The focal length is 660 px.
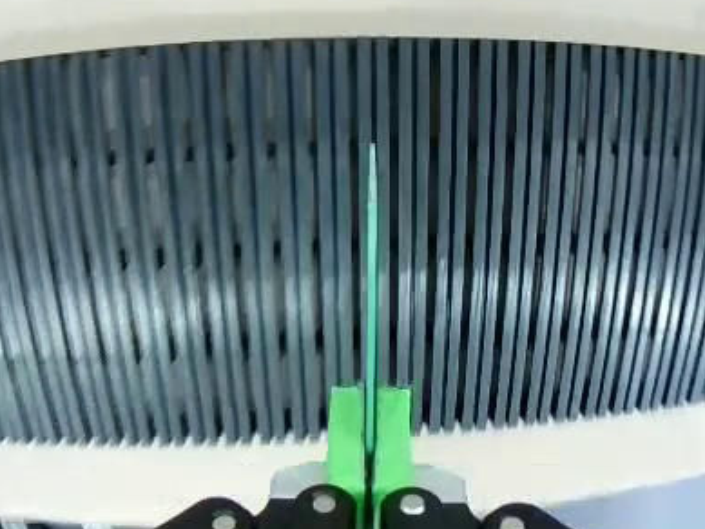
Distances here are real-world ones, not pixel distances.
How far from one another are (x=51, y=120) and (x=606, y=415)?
0.304m

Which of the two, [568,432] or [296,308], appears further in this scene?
[568,432]

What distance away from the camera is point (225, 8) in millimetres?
245

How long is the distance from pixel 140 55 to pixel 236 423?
0.164 m

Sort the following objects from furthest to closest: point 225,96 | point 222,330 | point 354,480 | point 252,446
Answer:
point 252,446 → point 222,330 → point 225,96 → point 354,480

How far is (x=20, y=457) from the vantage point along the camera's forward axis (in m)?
0.305

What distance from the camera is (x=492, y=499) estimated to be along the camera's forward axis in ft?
1.108

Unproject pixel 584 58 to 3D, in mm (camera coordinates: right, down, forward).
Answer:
(95, -84, 244)

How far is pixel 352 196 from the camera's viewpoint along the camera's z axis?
255mm

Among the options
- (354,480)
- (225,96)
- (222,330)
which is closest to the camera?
(354,480)

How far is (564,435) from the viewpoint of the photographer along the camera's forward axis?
1.070 ft

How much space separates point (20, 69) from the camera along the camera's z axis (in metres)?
0.223

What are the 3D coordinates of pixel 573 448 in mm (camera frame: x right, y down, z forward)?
(120, 101, 330)

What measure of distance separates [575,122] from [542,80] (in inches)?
0.89

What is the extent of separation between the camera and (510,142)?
25.3cm

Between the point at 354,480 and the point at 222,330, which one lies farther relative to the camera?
the point at 222,330

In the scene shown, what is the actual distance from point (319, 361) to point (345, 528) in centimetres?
18.2

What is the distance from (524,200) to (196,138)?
0.134 m

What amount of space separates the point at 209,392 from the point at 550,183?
0.171m

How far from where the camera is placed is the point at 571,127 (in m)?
0.250

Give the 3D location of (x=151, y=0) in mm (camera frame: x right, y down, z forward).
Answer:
(-82, -107, 241)

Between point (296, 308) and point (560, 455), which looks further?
point (560, 455)

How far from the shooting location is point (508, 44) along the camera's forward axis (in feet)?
0.778
